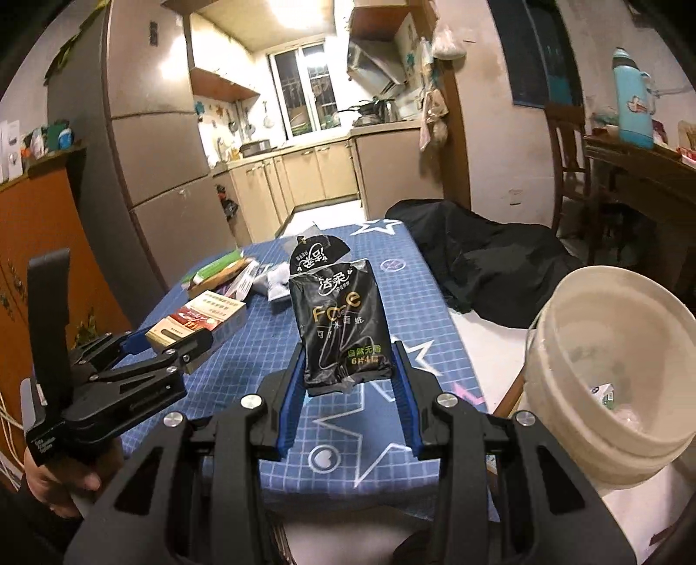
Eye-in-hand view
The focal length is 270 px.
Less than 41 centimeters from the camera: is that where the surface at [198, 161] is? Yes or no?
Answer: no
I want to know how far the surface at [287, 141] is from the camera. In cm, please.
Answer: 305.3 centimeters
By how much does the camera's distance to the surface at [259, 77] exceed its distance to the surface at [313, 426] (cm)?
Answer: 224.7 centimeters
